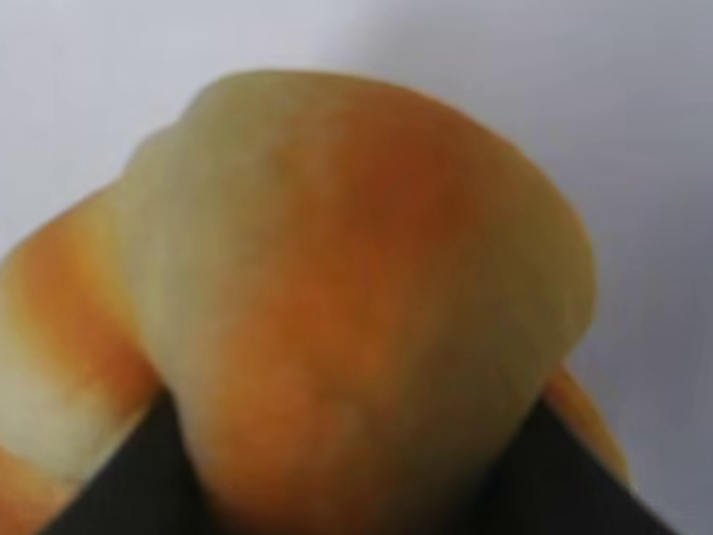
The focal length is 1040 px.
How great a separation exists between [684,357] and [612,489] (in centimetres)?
14.0

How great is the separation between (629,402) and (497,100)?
70 mm

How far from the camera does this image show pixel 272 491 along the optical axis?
0.307ft

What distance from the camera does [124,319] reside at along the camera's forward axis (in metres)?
0.112

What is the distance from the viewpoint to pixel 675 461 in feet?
0.741

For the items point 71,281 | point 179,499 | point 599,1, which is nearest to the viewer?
point 179,499

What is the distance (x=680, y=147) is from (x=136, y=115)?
0.355 ft

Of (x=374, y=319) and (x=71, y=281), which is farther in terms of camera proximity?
(x=71, y=281)

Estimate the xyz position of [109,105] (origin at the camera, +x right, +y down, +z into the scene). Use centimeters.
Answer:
(-4.8, -3.2, 20.2)

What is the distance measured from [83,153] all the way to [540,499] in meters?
0.143

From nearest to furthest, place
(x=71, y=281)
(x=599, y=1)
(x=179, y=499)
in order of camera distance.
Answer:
(x=179, y=499) < (x=71, y=281) < (x=599, y=1)

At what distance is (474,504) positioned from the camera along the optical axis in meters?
0.098

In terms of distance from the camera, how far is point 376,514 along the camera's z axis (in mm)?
94

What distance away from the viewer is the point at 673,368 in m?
0.220

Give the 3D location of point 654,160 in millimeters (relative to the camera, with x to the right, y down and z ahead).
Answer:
(60, -22, 209)

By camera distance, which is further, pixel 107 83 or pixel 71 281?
pixel 107 83

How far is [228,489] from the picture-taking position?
0.095m

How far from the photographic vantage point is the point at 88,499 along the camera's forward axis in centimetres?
8.8

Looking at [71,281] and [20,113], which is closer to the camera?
[71,281]

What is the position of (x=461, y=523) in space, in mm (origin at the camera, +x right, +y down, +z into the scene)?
(10, 24, 100)

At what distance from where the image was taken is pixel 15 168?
0.672 ft

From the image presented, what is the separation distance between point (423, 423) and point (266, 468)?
0.014 meters
